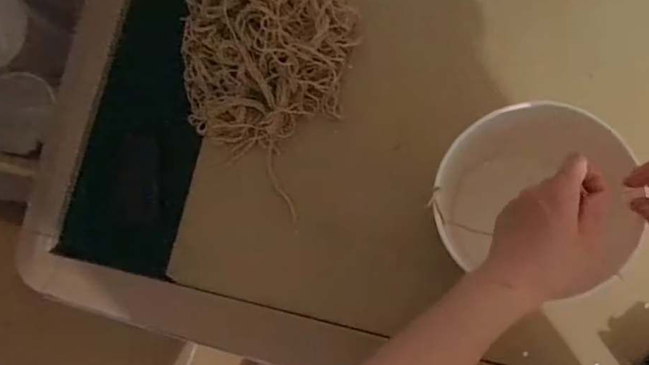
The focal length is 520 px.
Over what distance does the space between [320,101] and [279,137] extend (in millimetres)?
60

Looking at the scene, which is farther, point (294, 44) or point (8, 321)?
point (8, 321)

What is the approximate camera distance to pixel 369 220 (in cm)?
57.0

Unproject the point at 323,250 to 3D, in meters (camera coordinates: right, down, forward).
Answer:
(0.002, 0.075, 0.571)

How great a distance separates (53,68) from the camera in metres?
1.13

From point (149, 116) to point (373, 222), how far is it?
30.7 centimetres

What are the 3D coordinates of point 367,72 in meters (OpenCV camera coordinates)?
(0.049, -0.120, 0.576)

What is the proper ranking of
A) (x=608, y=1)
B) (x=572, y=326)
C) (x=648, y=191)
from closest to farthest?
(x=648, y=191) → (x=572, y=326) → (x=608, y=1)

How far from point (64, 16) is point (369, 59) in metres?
0.82

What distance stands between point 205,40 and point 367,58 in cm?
17.7

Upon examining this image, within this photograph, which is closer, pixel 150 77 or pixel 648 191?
pixel 648 191

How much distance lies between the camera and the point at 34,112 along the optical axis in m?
1.10

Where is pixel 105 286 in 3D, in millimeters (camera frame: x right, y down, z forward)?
(-226, 110, 581)

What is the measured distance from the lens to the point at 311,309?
1.811ft

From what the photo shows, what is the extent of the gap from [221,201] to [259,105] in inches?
4.44

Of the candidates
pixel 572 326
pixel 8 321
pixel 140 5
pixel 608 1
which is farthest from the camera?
pixel 8 321

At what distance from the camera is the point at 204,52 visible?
594 mm

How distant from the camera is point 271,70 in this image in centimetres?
56.4

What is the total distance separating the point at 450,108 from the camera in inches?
22.47

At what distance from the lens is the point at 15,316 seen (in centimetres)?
114.0

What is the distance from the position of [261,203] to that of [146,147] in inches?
7.11

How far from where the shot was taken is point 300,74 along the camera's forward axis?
0.57m
